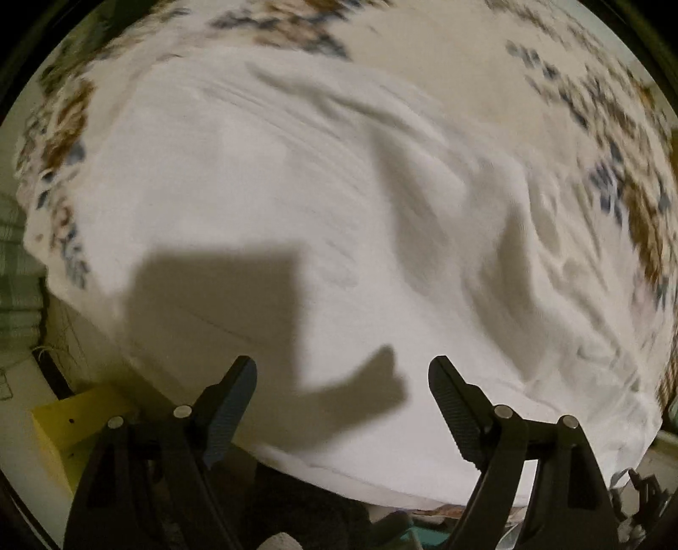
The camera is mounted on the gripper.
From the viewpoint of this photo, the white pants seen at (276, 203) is 16.9 cm away.
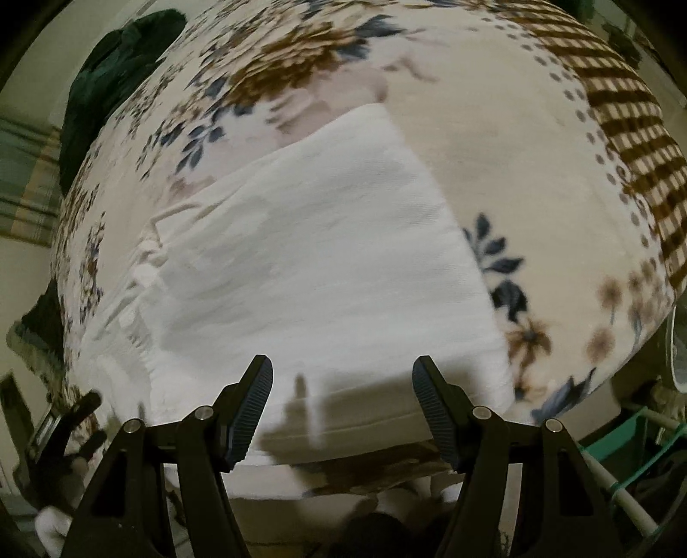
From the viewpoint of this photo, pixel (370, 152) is 16.3 cm away.
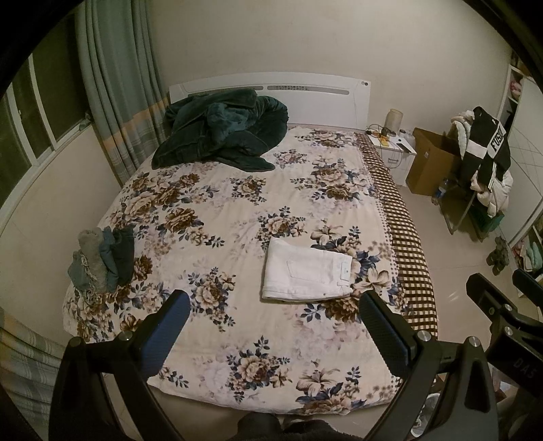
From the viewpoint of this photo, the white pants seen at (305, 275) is 72.7 cm away.
